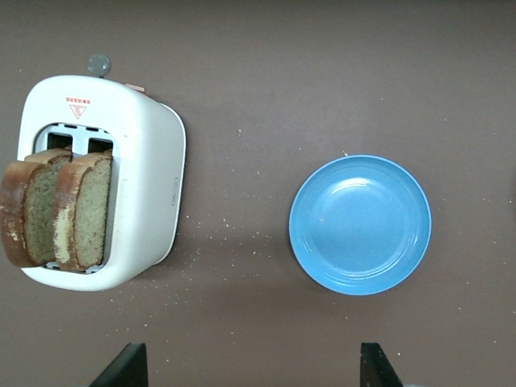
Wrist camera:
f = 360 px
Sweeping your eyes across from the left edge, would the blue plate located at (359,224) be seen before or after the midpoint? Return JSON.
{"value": "after"}
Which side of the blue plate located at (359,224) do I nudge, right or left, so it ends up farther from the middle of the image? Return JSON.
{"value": "left"}
